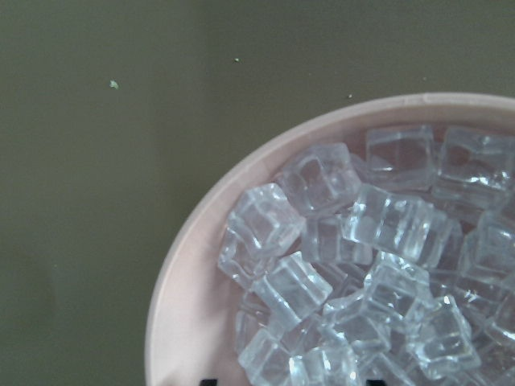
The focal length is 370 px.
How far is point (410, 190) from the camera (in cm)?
13.9
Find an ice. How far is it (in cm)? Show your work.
Position in the image: (320, 182)
Opposite edges: (288, 198), (351, 164)
Size in the image = sqrt((351 - 288)^2 + (198 - 164)^2) = 72 px
True size: about 2.9 cm
Depth = focal length * true size / size in the image = 370 * 2.9 / 72 = 14.9 cm
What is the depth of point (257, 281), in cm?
16.0
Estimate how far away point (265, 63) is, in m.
0.219
